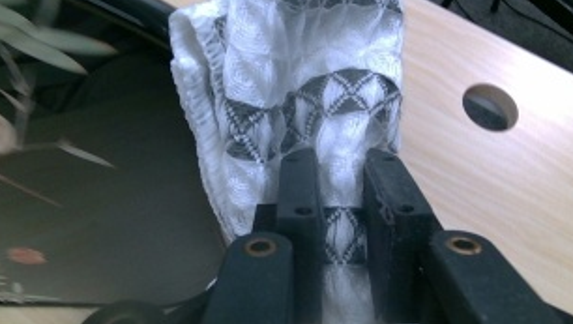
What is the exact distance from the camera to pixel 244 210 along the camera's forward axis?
0.096 metres

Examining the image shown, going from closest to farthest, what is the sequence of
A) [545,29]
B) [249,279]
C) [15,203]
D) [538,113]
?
[249,279]
[15,203]
[538,113]
[545,29]

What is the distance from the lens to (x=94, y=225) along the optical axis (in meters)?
0.175

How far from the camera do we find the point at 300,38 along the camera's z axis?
0.322ft

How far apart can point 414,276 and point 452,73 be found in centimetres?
32.0

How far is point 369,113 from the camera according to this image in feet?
0.321

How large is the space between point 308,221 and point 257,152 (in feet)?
0.088

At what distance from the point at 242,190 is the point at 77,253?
0.454 ft

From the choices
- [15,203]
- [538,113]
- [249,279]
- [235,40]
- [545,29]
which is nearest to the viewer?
[249,279]

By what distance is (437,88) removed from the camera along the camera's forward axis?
0.347 metres

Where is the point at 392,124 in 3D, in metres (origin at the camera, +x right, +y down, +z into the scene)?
(0.027, -0.009, 0.101)

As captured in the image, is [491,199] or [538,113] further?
[538,113]

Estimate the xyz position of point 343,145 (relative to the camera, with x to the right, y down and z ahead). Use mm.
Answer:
(14, -4, 97)

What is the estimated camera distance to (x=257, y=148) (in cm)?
9.5

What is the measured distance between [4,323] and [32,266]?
3.09 inches

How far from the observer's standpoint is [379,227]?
83mm

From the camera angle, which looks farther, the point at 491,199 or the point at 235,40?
the point at 491,199

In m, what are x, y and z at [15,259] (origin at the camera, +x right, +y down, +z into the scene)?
(-0.128, 0.046, 0.197)

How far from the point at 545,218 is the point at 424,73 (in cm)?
15.2

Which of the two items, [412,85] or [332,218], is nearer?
[332,218]

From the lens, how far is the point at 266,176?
0.096 metres

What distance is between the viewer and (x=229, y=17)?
92 mm
